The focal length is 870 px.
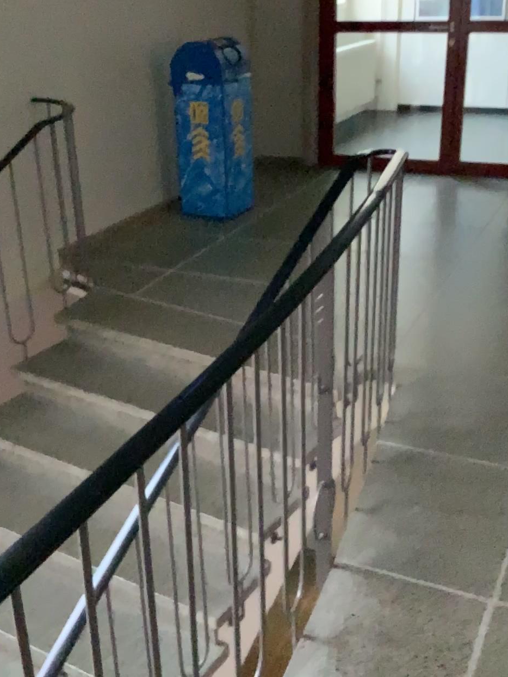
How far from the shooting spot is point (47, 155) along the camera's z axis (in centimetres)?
482

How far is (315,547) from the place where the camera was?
2.38 meters

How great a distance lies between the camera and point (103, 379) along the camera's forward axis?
4.03 metres

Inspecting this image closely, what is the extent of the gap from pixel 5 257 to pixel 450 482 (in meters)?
2.67

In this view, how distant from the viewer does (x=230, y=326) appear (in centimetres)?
407

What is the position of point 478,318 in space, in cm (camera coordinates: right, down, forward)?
(105, -9, 407)

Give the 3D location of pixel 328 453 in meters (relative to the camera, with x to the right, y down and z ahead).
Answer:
(0.20, 0.31, 2.33)

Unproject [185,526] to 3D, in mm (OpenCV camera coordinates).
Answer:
(-170, 466, 2161)

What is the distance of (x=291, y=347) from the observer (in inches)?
107

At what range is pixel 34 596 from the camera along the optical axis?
3221 mm

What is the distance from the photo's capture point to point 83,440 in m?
3.95

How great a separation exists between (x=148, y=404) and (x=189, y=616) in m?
2.06

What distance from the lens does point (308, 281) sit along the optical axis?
2150 millimetres

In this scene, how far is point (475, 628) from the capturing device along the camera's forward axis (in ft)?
7.21
